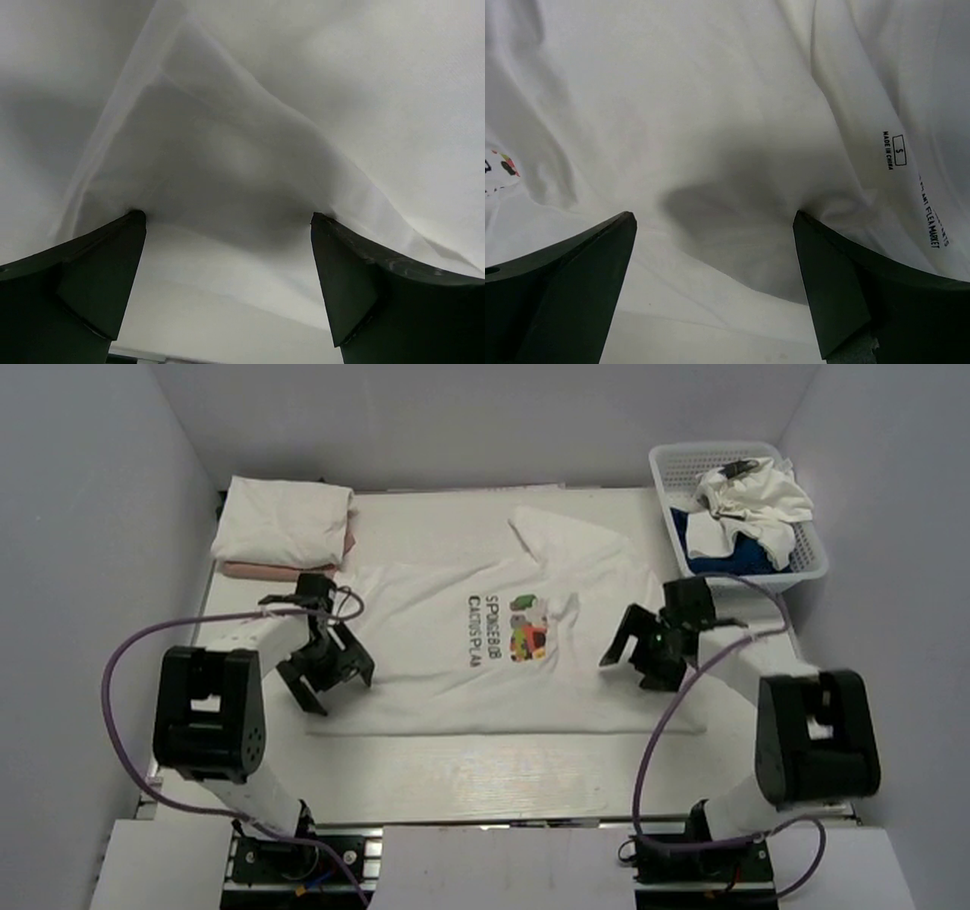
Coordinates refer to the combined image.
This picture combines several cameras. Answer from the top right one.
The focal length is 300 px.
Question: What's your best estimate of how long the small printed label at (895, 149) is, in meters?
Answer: 0.013 m

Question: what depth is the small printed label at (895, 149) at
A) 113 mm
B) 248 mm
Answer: A)

